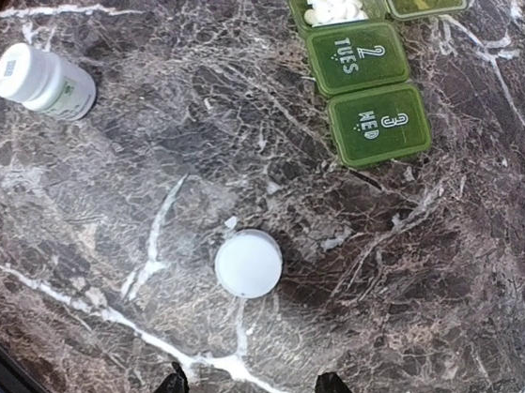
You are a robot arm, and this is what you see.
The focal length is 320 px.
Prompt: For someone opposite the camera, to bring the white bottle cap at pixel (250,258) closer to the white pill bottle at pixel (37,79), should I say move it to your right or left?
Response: right

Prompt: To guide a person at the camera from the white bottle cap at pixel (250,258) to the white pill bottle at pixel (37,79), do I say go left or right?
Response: left

